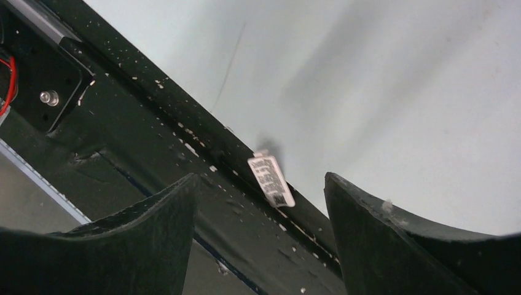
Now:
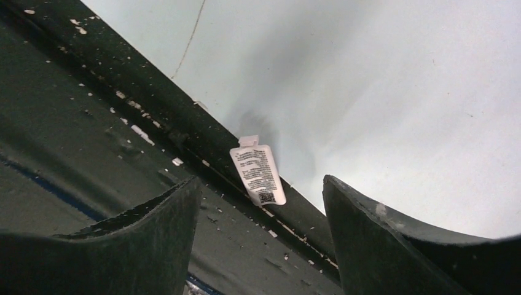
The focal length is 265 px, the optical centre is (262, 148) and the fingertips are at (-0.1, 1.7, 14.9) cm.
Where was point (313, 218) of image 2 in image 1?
[320, 220]
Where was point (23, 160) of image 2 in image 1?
[122, 165]
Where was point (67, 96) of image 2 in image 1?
[149, 126]
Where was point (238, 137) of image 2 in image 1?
[254, 151]
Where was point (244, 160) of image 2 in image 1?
[258, 168]
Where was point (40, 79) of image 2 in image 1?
[136, 116]
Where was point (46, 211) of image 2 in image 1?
[132, 199]
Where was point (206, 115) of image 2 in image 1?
[234, 137]
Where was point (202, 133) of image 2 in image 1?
[232, 150]
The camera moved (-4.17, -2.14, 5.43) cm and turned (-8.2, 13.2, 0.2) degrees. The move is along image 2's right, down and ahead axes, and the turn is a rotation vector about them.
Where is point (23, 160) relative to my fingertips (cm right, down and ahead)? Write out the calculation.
In image 1: (122, 165)
Lens distortion: small
Without the rotation = (122, 165) rotated by (8.2, -13.2, -0.2) degrees = (31, 127)
Shift in y = 127 − 160 = -33 px
Pixels from centre = 127 − 148 = -21 px
Depth = (focal length × move down − pixels from centre × move ahead) ÷ shift = (265 × (-2.14) − (-21) × 5.43) ÷ (-33) = (-567.1 − (-114.03)) ÷ (-33) = -453.07 ÷ (-33) = 13.7 cm
Right of the camera = (x − centre x) × depth ÷ focal length = (23 − 262) × 13.7 ÷ 265 = -12.4 cm
Down from the camera = (y − centre y) × depth ÷ focal length = (160 − 148) × 13.7 ÷ 265 = 0.6 cm
From the fingertips = (right, down, depth) − fingertips = (-12.4, 0.6, 13.7) − (-0.1, 1.7, 14.9) = (-12.3, -1.1, -1.2) cm
If I closed now, would that point be between the fingertips? no
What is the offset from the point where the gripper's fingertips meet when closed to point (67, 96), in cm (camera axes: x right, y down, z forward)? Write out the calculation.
In image 1: (149, 126)
Lens distortion: small
Without the rotation = (149, 126) rotated by (8.2, -13.2, -0.2) degrees = (63, 81)
Shift in y = 81 − 96 = -15 px
Pixels from centre = 81 − 148 = -67 px
Depth = (focal length × move down − pixels from centre × move ahead) ÷ shift = (265 × (-2.14) − (-67) × 5.43) ÷ (-15) = (-567.1 − (-363.81)) ÷ (-15) = -203.29 ÷ (-15) = 13.6 cm
Right of the camera ≈ -10.2 cm
Down from the camera ≈ -2.7 cm
From the fingertips = (right, down, depth) − fingertips = (-10.2, -2.7, 13.6) − (-0.1, 1.7, 14.9) = (-10.1, -4.4, -1.3) cm
If I closed now, would that point be between the fingertips? no
